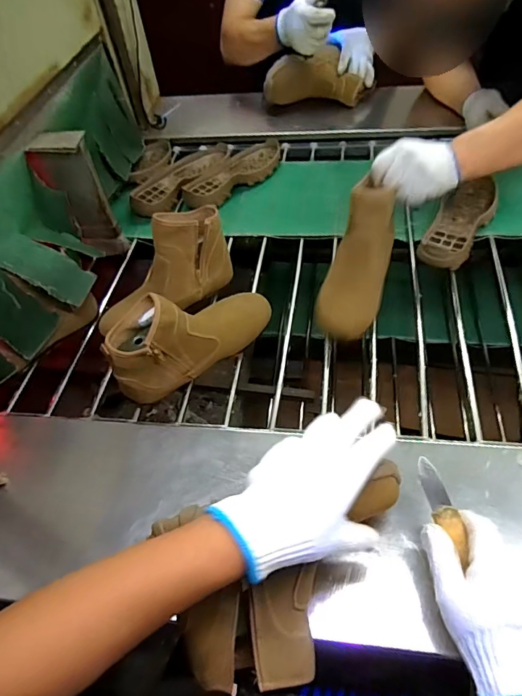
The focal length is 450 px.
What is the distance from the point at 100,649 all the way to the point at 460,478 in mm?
418

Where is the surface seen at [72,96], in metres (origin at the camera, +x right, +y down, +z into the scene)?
(-0.354, -0.469, 0.880)

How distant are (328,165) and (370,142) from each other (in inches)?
5.33

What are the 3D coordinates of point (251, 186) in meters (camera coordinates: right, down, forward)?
(-0.019, -0.350, 1.008)

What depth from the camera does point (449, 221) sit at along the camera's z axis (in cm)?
85.7

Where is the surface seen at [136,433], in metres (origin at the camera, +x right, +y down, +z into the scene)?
(-0.169, 0.118, 0.609)

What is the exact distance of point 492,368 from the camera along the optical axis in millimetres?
1042

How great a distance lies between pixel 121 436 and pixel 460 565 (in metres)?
0.436

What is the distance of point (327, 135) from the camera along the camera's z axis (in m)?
1.120

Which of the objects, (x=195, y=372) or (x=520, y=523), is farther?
(x=195, y=372)

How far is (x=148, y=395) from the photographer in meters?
0.660

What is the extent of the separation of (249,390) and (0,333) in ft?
1.538

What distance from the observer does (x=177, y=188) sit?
989 mm

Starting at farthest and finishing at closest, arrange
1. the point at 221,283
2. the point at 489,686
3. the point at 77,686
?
the point at 221,283 → the point at 489,686 → the point at 77,686

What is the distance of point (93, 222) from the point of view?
838 millimetres

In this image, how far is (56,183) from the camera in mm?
793

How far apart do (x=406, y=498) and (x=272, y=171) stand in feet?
2.558

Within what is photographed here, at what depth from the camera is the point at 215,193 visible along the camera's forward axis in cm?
98.4

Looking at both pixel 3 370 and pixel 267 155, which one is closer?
pixel 3 370

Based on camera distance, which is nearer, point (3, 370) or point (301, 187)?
point (3, 370)

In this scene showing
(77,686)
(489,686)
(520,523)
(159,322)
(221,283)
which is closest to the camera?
(77,686)

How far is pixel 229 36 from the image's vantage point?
48.00 inches

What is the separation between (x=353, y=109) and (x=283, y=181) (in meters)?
0.327
